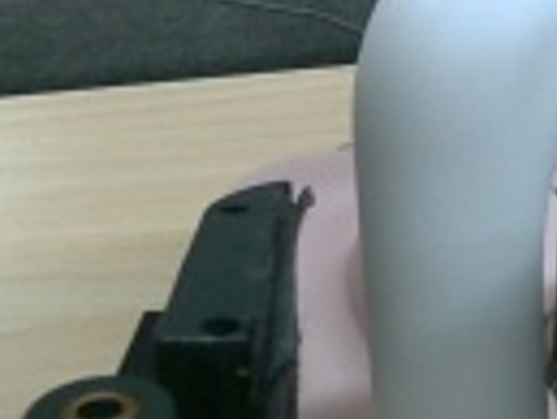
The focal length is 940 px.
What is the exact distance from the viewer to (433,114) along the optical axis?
86 millimetres

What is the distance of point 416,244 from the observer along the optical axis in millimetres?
90

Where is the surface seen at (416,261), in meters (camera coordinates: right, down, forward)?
(0.014, 0.005, 0.091)

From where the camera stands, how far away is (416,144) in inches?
3.43

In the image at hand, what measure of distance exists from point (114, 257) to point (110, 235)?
0.033 feet

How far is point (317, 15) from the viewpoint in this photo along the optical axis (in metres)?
1.668

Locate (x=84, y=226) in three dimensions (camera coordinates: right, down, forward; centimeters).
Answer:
(-6.8, 0.6, 33.9)

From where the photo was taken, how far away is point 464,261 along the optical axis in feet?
0.295

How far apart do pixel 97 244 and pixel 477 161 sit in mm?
261

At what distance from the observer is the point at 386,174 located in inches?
3.52

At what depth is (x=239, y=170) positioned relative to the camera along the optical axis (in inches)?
14.82

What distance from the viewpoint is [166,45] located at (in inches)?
59.91

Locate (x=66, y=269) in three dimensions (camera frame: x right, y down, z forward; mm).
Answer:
(-71, 20, 324)

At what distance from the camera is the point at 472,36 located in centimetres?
8.4
